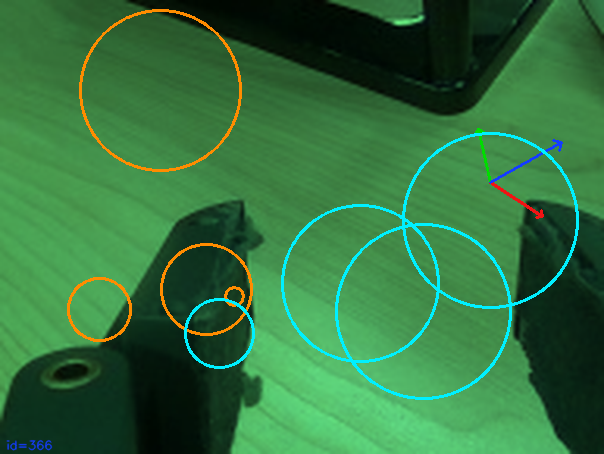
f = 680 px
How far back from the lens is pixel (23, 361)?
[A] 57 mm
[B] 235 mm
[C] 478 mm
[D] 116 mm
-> [B] 235 mm
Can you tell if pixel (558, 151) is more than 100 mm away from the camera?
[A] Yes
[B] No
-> [A] Yes
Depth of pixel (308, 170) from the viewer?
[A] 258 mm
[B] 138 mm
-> [A] 258 mm
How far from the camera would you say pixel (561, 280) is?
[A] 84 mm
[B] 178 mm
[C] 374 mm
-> [A] 84 mm
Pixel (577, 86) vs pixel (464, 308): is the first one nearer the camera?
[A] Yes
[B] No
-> [B] No
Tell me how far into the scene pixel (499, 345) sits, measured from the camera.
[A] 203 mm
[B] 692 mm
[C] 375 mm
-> [A] 203 mm
